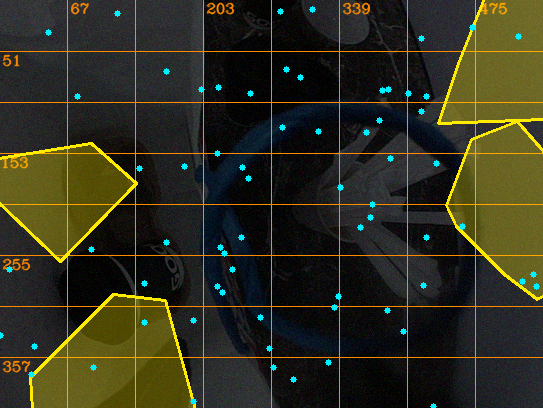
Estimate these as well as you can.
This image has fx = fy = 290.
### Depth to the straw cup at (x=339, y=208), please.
254mm.

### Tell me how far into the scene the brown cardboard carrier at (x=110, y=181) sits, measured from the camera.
327mm.

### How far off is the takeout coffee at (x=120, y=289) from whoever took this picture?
210mm.

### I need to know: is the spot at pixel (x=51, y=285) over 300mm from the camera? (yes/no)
No.

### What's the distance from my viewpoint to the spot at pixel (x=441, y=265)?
472mm.

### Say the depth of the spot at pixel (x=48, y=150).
233mm.

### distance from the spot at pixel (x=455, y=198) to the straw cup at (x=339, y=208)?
392mm.

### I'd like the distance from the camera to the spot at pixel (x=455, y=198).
491mm.

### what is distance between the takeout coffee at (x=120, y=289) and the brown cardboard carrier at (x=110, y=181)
169mm.

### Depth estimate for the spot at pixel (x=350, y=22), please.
381mm.

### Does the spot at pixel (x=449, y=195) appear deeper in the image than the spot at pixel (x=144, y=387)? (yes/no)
Yes.

